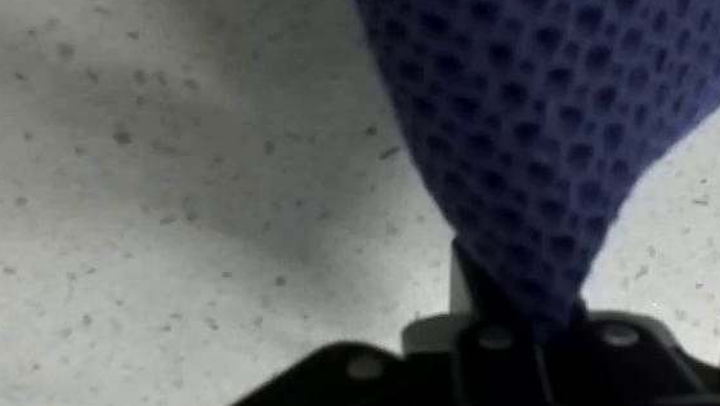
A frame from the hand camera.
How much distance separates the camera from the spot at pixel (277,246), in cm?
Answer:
I'd estimate 20.2 centimetres.
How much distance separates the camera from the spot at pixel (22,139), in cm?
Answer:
I'd estimate 18.0 centimetres.
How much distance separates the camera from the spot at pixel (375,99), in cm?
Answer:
I'd estimate 18.3 centimetres.
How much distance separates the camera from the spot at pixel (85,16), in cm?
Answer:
I'd estimate 16.7 centimetres.
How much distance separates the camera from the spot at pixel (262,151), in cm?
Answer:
I'd estimate 18.7 centimetres.
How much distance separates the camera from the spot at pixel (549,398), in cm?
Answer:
I'd estimate 10.7 centimetres.
